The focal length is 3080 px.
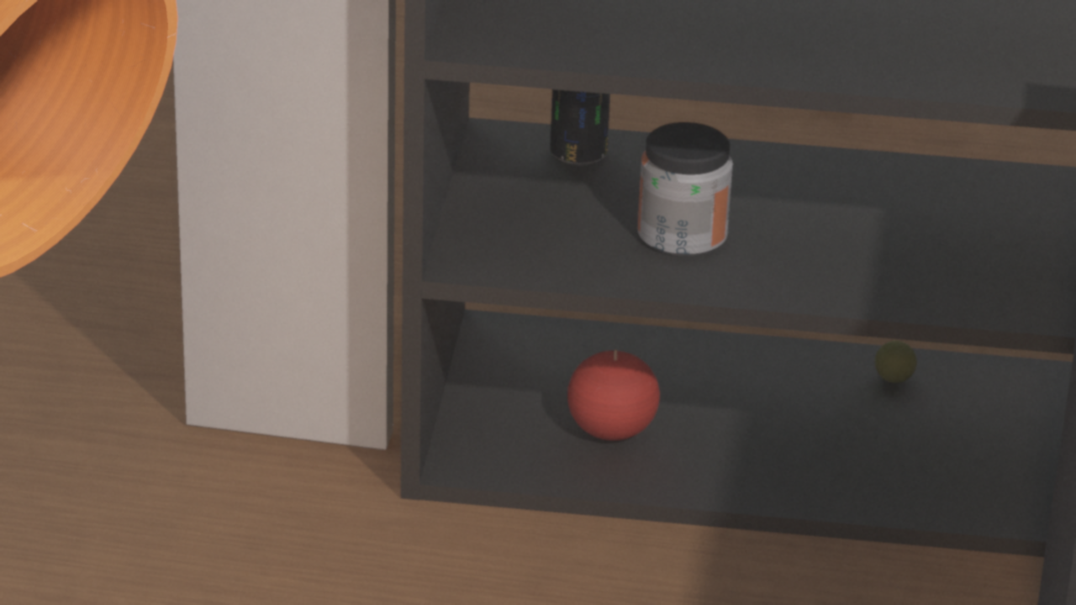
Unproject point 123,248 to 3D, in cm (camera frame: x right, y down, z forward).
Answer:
(-41.8, -5.5, 309.8)

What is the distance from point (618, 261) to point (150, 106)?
201.0 cm

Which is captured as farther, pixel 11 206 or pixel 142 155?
pixel 142 155

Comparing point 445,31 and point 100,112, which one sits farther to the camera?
point 445,31

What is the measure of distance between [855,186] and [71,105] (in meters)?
2.160

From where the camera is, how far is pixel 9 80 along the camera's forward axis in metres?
0.664

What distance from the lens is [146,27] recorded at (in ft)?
2.122

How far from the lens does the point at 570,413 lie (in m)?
2.836

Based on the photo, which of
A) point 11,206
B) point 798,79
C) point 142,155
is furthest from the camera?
point 142,155

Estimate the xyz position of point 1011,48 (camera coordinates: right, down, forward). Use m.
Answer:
(0.394, -0.212, 2.562)

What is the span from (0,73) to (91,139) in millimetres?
26

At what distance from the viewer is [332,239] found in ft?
8.840

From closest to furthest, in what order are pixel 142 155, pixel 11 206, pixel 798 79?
pixel 11 206 < pixel 798 79 < pixel 142 155

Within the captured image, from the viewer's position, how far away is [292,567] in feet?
8.692

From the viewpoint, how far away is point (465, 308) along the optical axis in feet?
9.905

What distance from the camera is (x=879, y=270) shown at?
2.661 m

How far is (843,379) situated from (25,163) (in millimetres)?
2278

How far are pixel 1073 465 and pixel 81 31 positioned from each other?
1680mm

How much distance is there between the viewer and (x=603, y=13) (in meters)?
2.596

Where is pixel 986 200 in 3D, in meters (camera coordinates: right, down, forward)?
(0.404, -0.092, 2.771)

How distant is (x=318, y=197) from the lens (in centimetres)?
267.4

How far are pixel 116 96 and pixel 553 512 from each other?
2.088 meters
